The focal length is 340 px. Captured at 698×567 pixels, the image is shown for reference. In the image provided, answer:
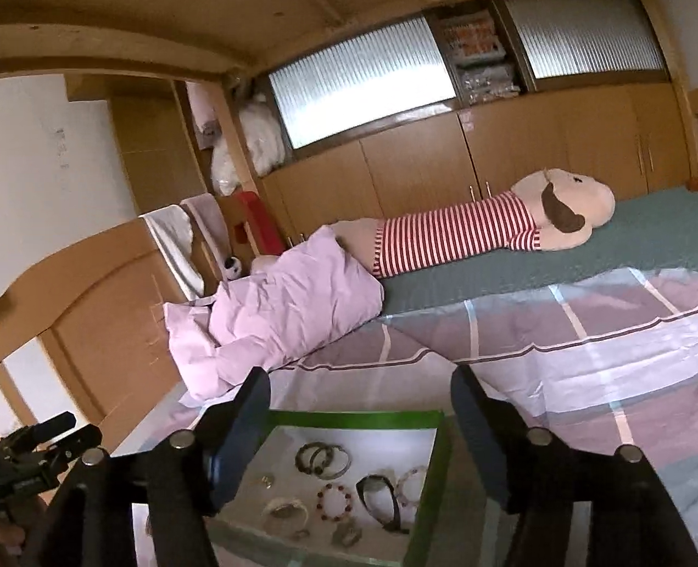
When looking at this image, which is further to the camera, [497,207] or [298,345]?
[497,207]

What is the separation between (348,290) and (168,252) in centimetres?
51.2

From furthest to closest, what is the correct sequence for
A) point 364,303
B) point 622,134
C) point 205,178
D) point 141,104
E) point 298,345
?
point 141,104 → point 205,178 → point 622,134 → point 364,303 → point 298,345

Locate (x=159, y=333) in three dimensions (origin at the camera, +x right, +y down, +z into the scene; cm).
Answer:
(-49.3, 12.8, 77.4)

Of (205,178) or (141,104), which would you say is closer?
(205,178)

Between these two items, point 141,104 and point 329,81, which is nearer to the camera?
point 329,81

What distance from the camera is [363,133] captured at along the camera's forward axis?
1245 millimetres

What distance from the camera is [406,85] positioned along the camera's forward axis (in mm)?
1150

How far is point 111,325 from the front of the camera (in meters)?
0.642

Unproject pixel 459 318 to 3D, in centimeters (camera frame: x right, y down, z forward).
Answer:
(23.7, 7.5, 69.4)

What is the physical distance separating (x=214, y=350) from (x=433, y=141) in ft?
3.301

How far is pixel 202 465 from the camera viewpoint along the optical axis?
0.071 meters

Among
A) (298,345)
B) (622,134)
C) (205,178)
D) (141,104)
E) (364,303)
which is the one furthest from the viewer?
(141,104)

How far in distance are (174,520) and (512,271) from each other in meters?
0.897

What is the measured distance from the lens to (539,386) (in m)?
0.416

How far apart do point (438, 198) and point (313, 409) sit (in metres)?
0.930

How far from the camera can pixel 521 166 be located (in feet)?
3.549

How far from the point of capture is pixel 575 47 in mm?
862

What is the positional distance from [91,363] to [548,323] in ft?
3.077

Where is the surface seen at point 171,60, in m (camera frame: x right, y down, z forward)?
(-0.611, -0.751, 0.842)

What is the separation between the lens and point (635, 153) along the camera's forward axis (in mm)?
908

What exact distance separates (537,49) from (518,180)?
56.6 centimetres

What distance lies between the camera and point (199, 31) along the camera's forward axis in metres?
0.751
